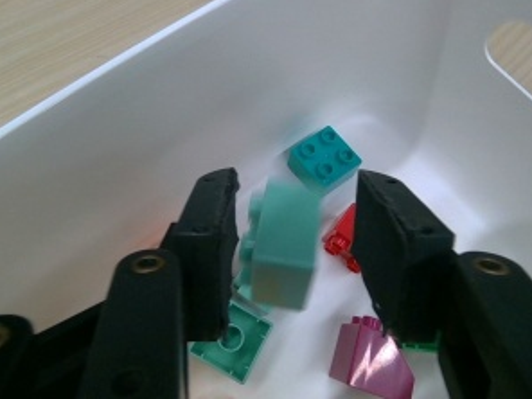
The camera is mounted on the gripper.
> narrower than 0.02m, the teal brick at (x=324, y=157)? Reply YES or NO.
NO
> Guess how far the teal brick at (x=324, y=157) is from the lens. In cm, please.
23.1
